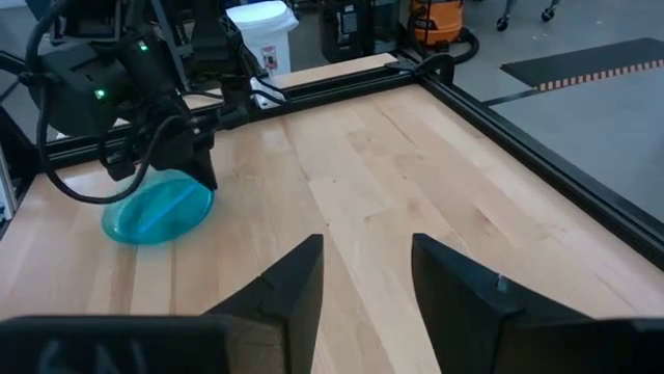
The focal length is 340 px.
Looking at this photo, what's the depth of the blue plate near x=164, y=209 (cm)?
44.2 centimetres
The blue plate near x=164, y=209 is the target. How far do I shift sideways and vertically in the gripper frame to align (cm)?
left by 23.4 centimetres / down by 12.5 centimetres
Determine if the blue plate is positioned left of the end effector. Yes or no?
yes
